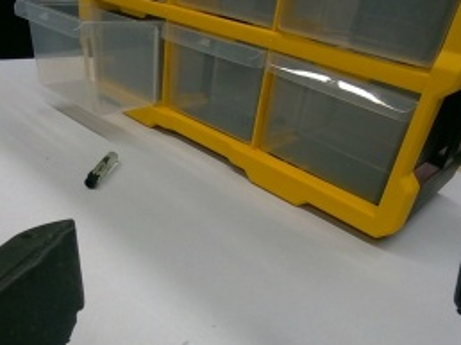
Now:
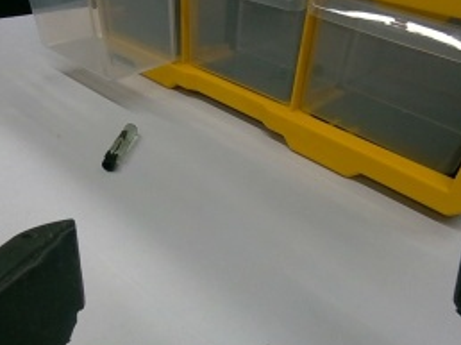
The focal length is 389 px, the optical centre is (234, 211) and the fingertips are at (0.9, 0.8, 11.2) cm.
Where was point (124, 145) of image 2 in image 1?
[105, 168]
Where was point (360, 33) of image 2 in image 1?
[305, 88]
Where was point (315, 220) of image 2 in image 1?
[265, 237]
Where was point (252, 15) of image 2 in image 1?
[225, 71]
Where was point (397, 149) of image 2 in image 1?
[337, 183]
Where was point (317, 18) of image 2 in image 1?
[273, 75]
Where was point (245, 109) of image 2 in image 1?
[214, 147]
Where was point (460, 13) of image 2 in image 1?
[376, 76]
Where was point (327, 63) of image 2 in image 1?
[287, 115]
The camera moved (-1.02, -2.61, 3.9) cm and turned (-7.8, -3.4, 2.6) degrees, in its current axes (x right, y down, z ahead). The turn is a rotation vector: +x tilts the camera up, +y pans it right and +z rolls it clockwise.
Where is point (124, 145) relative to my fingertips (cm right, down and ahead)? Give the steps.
Match in image 1: (105, 168)
Lens distortion: small
With the camera's turn undone = (105, 168) rotated by (7.8, 3.4, -2.6) degrees = (124, 120)
Disparity in y = 120 - 145 = -25 px
Pixels from centre = 120 - 211 = -91 px
Depth = (focal length * move down - pixels from centre * move ahead) / disparity = (389 * (-2.61) - (-91) * 3.9) / (-25) = (-1015.29 - (-354.9)) / (-25) = -660.39 / (-25) = 26.4 cm
Right of the camera = (x - centre x) * depth / focal length = (124 - 234) * 26.4 / 389 = -7.5 cm
Down from the camera = (y - centre y) * depth / focal length = (145 - 211) * 26.4 / 389 = -4.5 cm
From the fingertips = (right, down, depth) - fingertips = (-7.5, -4.5, 26.4) - (0.9, 0.8, 11.2) = (-8.4, -5.3, 15.2) cm
Between the fingers? no
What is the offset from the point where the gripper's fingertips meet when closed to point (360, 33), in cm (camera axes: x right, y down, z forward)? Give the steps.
Match in image 1: (305, 88)
Lens distortion: small
With the camera's turn undone = (305, 88) rotated by (7.8, 3.4, -2.6) degrees = (327, 21)
Disparity in x = 327 - 360 = -33 px
Pixels from centre = 327 - 234 = 93 px
Depth = (focal length * move right - pixels from centre * move ahead) / disparity = (389 * (-1.02) - 93 * 3.9) / (-33) = (-396.78 - 362.7) / (-33) = -759.48 / (-33) = 23.0 cm
Right of the camera ~ 7.5 cm
Down from the camera ~ -10.7 cm
From the fingertips = (right, down, depth) - fingertips = (7.5, -10.7, 23.0) - (0.9, 0.8, 11.2) = (6.6, -11.5, 11.8) cm
Between the fingers? no
